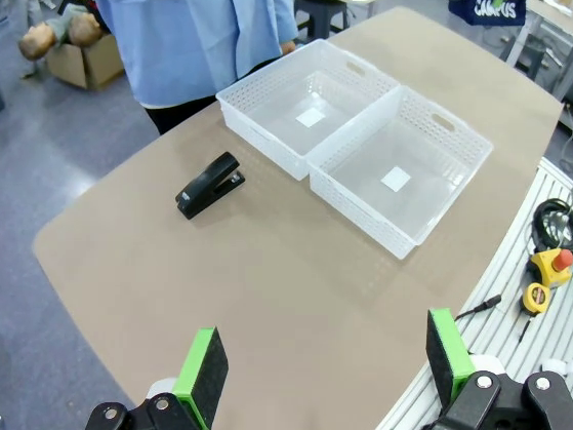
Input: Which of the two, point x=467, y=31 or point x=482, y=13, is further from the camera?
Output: Point x=467, y=31.
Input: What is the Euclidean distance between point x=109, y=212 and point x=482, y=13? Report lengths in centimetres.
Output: Around 78.7 cm.
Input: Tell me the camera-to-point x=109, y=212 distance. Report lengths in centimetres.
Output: Around 58.3 cm.
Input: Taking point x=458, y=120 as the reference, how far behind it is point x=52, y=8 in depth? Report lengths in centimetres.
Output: Around 230.7 cm.
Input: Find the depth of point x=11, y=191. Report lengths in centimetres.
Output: Around 171.1 cm.
